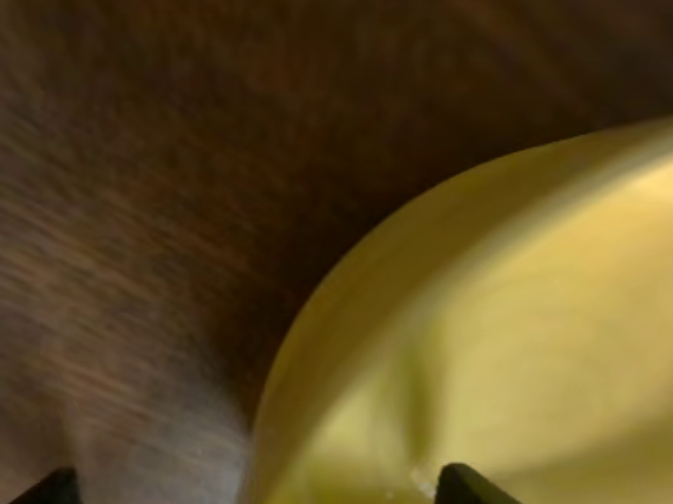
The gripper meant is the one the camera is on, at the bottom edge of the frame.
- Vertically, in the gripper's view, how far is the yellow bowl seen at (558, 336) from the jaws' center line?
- Looks like 0.020 metres up.
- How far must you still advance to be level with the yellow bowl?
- The yellow bowl is 0.018 metres ahead.
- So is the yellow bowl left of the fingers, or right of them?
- I'm going with right.
